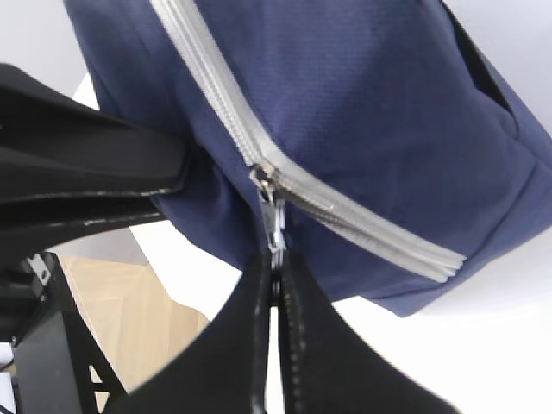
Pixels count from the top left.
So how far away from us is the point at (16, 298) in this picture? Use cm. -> 52.3
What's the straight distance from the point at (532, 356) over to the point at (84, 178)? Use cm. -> 25.7
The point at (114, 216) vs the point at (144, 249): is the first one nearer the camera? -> yep
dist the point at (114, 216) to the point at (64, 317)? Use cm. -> 46.0
